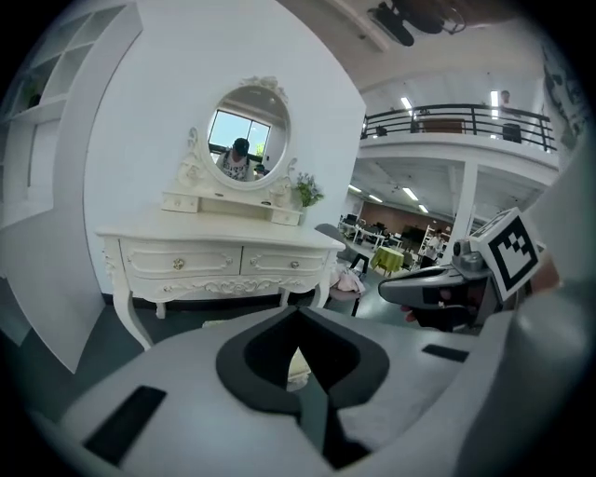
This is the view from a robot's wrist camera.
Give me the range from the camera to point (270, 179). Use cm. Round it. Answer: 82 cm
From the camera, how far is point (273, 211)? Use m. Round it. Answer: 0.79 m
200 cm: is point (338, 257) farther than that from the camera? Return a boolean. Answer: False
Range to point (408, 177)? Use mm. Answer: 3236 mm
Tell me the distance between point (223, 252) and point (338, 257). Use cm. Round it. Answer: 107 cm
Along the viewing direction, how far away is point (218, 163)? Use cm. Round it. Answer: 66 cm
